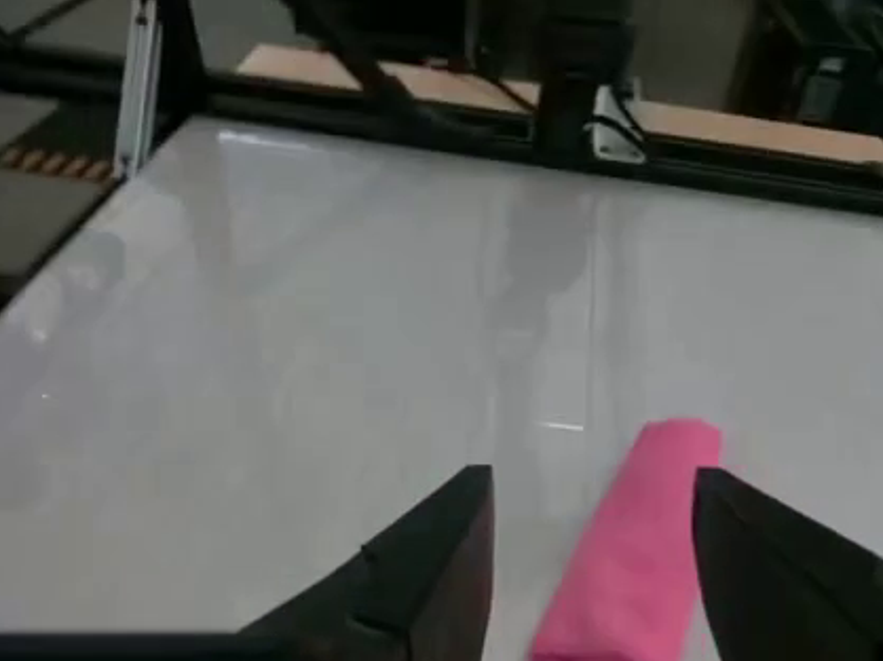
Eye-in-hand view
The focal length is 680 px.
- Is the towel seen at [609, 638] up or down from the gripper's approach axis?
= down
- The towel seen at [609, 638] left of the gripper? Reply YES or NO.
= NO
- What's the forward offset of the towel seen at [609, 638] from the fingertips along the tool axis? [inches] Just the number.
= 6.0
